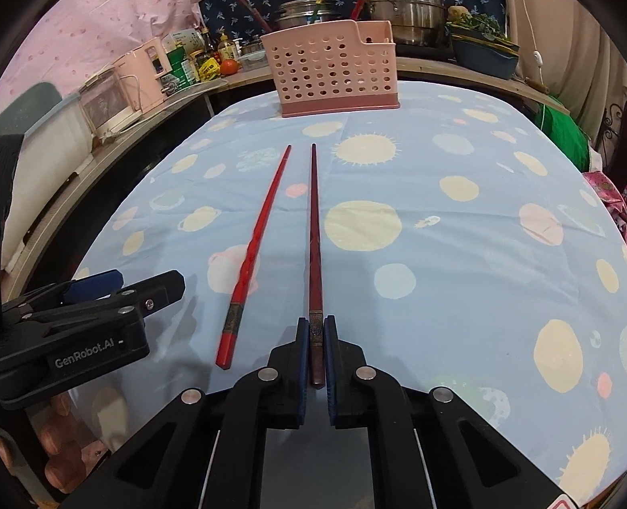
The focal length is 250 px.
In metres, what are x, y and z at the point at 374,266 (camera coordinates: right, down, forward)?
(0.037, 0.007, 0.147)

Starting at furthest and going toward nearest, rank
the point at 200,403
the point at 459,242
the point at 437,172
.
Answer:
1. the point at 437,172
2. the point at 459,242
3. the point at 200,403

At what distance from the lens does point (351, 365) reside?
80 mm

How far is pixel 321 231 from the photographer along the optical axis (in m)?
0.173

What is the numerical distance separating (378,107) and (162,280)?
1.152 ft

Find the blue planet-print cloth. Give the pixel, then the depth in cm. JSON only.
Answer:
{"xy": [456, 252], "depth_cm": 14.1}

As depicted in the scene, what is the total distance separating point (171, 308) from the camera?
0.155 meters

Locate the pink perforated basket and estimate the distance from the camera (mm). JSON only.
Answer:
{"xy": [334, 70], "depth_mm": 279}

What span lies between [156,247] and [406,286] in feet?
0.708

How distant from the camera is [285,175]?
22.9 centimetres

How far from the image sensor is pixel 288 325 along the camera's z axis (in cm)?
13.2

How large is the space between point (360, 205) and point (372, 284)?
70 mm

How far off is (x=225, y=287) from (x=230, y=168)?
0.549 ft

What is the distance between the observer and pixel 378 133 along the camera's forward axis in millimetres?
256

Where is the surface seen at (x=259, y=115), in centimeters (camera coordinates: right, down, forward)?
(-9.7, -25.1, 38.9)

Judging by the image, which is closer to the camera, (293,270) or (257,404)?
(257,404)

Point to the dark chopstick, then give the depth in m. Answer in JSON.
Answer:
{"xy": [315, 244], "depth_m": 0.164}

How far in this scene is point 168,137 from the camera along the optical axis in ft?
1.927

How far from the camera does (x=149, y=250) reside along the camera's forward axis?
203 millimetres

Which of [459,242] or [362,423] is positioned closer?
[362,423]
